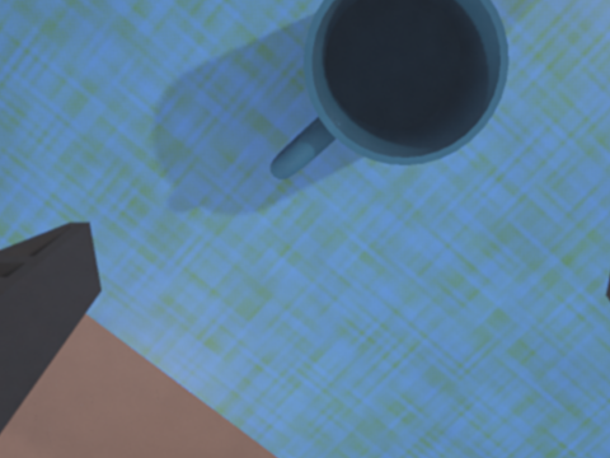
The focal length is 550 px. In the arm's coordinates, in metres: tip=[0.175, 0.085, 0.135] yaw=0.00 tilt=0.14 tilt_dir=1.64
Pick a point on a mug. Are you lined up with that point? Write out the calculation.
Mug: pixel (400, 65)
Spot straight below the gripper: (358, 132)
Gap right in the picture ≈ 0.021 m
Gap up in the picture ≈ 0.035 m
Picture right, in the arm's axes = (cos(yaw), sin(yaw)) = (cos(0.00), sin(0.00)) = (1.000, 0.000)
Picture up, in the arm's axes = (-sin(yaw), cos(yaw)) = (0.000, 1.000)
Move = gap right × picture right + gap up × picture up = 0.021 × (1.000, 0.000) + 0.035 × (0.000, 1.000) = (0.021, 0.035) m
Target = tip + move = (0.175, 0.085) + (0.021, 0.035) = (0.196, 0.120) m
Length of the move = √(0.021² + 0.035²) = 0.041 m
Lined up (within 0.02 m)? 0.041 ≥ 0.02, so no
